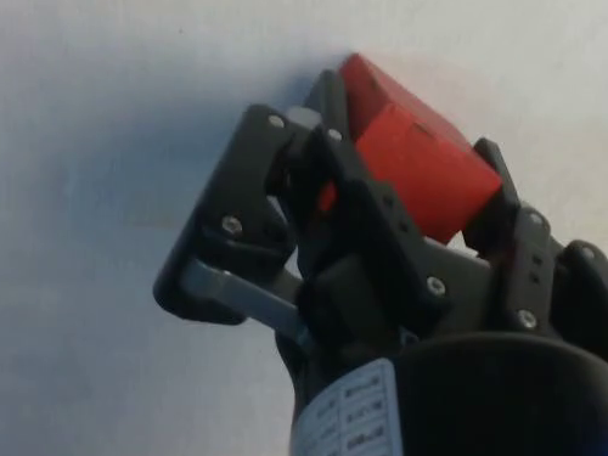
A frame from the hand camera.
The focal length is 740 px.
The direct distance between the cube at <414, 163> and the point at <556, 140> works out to 10.1cm.
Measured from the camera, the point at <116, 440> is 32.1cm away.
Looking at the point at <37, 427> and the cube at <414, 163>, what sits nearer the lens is the cube at <414, 163>.
